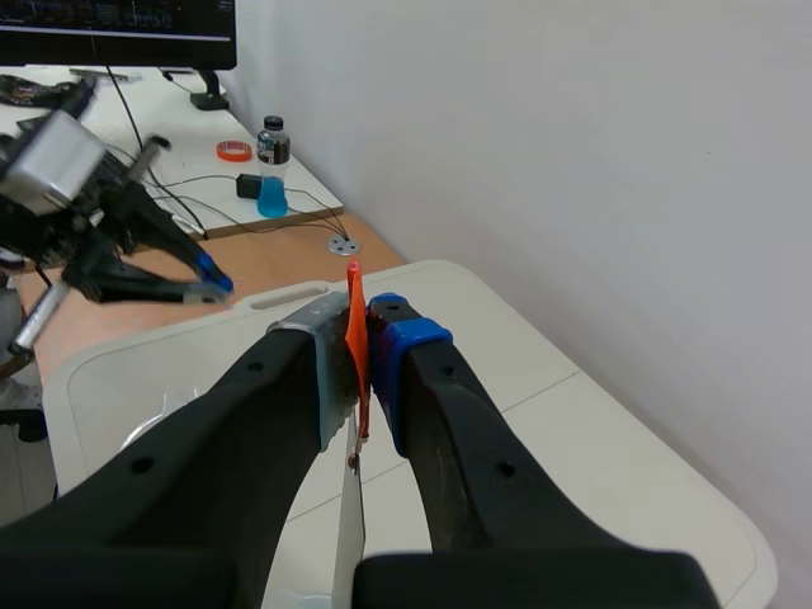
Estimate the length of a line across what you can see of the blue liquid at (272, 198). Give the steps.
Physical span ≈ 9.1 cm
Edge pixels: (272, 176), (272, 217)
Span in pixels = 217 − 176 = 41 px
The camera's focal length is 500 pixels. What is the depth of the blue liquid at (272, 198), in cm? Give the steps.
Distance = focal length × physical span ÷ span in pixels = 500 × 9.1 ÷ 41 = 111.0 cm
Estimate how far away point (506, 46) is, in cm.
74.4
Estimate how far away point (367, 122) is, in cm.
107.8
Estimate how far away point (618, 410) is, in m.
0.59
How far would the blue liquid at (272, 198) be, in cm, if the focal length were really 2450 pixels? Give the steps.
Distance = focal length × physical span ÷ span in pixels = 2450 × 9.1 ÷ 41 = 543.8 cm
